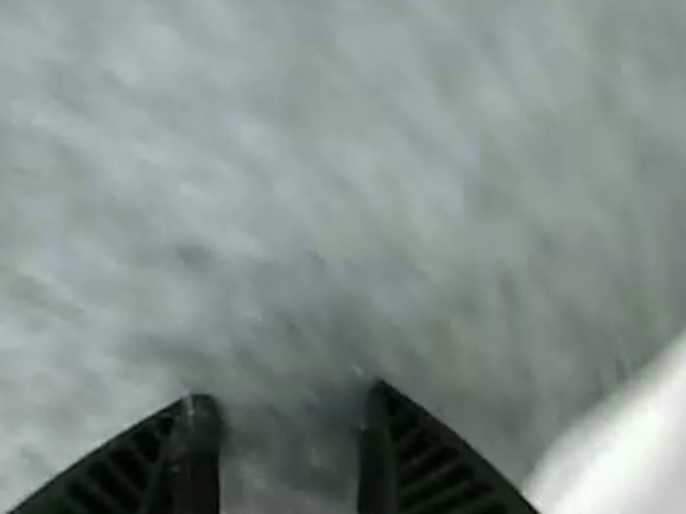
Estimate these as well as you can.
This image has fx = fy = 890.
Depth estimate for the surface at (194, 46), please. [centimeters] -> Approximately 12.5 centimeters.
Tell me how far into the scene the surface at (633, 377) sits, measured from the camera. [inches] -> Approximately 5.8 inches.
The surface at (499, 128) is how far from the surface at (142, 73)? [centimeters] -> Approximately 5.2 centimeters.
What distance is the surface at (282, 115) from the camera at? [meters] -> Approximately 0.129 meters.
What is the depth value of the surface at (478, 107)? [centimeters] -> Approximately 13.3 centimeters.
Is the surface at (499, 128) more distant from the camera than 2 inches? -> Yes.
